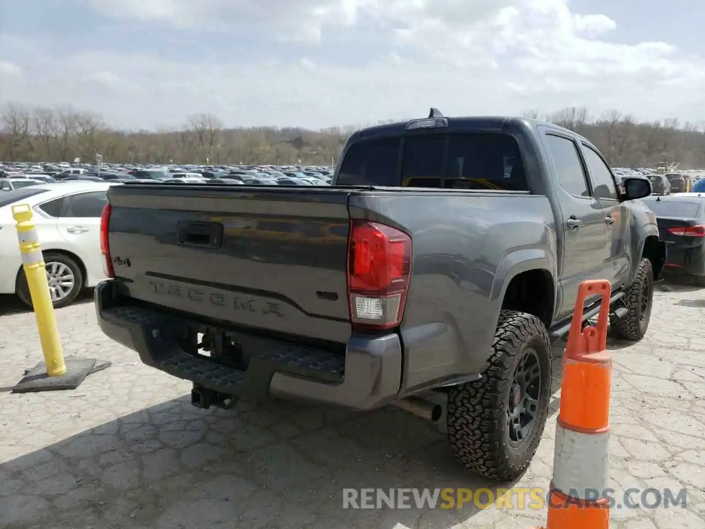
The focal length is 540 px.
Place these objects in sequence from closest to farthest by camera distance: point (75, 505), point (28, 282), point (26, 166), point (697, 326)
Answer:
point (75, 505) < point (28, 282) < point (697, 326) < point (26, 166)

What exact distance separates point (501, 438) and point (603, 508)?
2.91 feet

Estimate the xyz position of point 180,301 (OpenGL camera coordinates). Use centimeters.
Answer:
(-91, -20, -287)

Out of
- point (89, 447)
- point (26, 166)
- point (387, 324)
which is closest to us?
point (387, 324)

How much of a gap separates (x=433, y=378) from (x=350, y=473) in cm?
106

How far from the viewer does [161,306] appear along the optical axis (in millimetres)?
3068

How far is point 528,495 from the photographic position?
9.55 feet

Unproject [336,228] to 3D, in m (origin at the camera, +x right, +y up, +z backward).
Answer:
(-0.07, 0.15, -2.21)

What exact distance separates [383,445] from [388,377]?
1461mm

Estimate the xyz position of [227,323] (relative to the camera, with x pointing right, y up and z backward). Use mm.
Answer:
(-641, -303, -2768)

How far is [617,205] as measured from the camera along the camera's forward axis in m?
4.71

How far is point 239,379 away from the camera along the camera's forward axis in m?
2.58

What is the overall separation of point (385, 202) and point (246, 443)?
2048 millimetres

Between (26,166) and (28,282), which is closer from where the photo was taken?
(28,282)

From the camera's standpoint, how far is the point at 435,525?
2635mm

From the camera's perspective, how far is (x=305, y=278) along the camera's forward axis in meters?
2.31

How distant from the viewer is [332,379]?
7.29 ft

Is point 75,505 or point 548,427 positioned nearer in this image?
point 75,505

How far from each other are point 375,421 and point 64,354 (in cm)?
323

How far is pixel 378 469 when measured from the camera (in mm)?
3156

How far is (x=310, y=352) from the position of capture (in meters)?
2.40

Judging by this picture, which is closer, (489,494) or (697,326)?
(489,494)

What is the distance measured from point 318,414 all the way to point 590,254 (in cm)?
233
